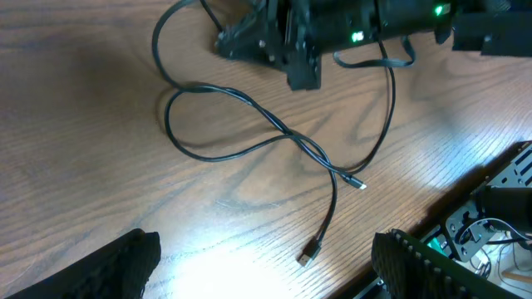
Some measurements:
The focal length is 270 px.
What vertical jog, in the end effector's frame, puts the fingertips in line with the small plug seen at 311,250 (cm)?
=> down: 17.9
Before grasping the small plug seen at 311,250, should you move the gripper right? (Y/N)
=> Y
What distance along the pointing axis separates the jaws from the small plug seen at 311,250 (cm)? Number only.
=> 16.7
